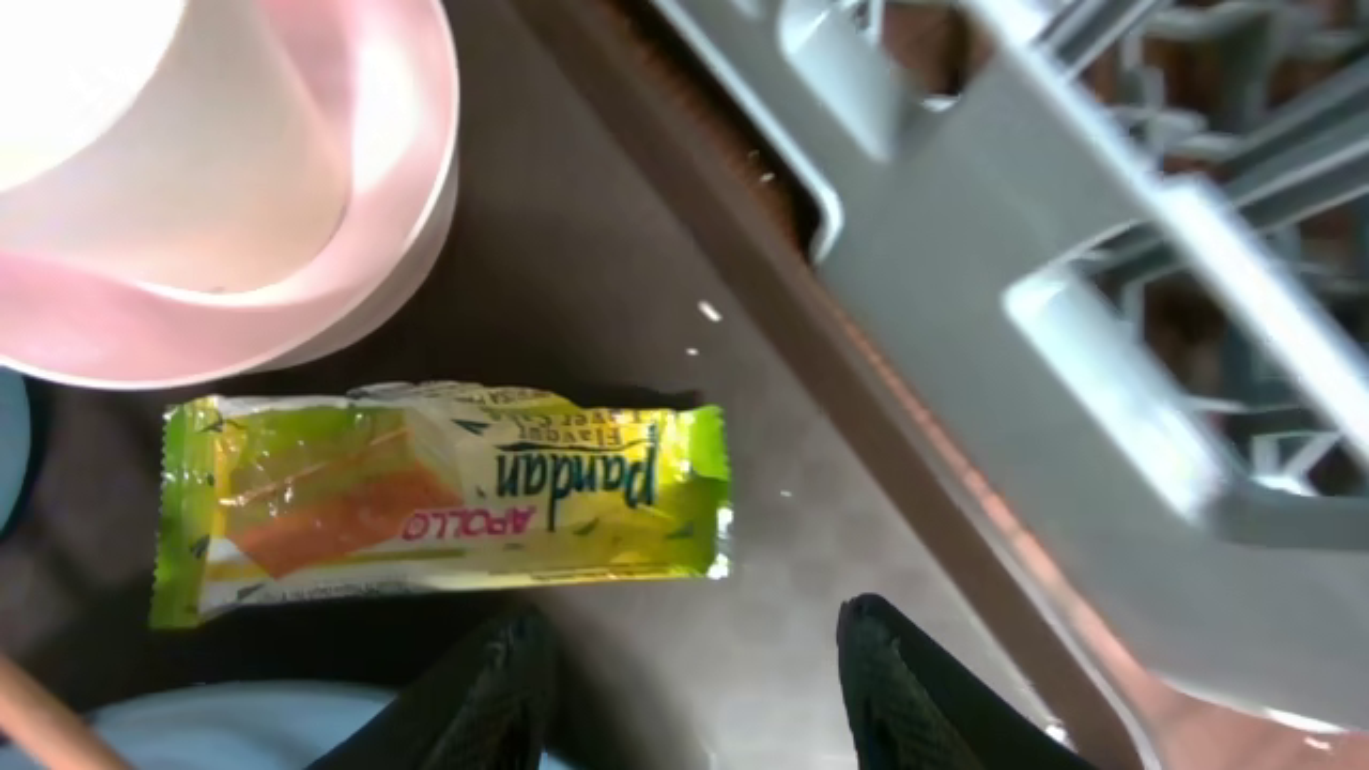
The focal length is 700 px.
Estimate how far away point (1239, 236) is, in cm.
9.9
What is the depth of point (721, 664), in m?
0.180
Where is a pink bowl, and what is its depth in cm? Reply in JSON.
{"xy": [97, 332], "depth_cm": 14.4}
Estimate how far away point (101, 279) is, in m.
0.153
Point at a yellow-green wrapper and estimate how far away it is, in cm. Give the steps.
Location: (439, 484)
Opposite edges: (160, 513), (728, 477)
Apparent span = sqrt((728 - 160)^2 + (513 - 477)^2) = 569 px
Physical span: about 13.6 cm
Depth = focal length * physical span / apparent span = 700 * 13.6 / 569 = 16.7 cm
